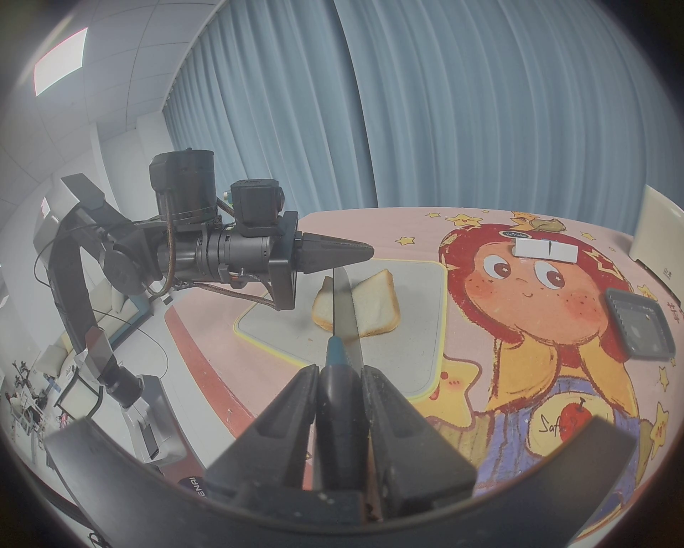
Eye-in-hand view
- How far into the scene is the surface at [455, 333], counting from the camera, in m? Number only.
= 0.155
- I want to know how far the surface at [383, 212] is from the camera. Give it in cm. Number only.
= 50.6
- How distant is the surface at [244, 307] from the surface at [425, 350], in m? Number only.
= 0.255
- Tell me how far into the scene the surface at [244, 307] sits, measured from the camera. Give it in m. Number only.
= 0.266
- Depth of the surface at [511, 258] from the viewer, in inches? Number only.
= 8.5
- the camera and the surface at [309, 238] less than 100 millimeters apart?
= No.
